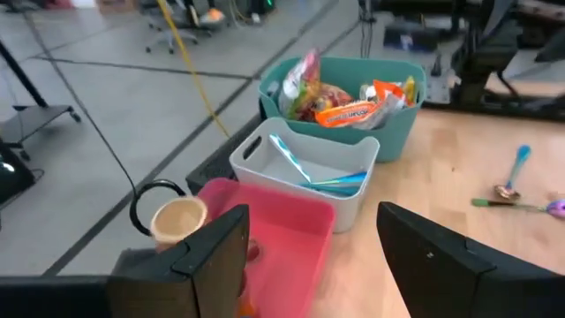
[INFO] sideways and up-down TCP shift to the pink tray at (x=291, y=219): left by 0.1 inches, then down by 6.1 inches
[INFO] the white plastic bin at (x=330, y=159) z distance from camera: 19.0 inches
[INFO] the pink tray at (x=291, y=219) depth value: 15.6 inches
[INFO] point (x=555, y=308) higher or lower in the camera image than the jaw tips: lower
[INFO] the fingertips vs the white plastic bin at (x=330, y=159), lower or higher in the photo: lower
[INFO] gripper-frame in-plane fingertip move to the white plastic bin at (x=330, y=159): right by 2.6 inches, then down by 4.1 inches
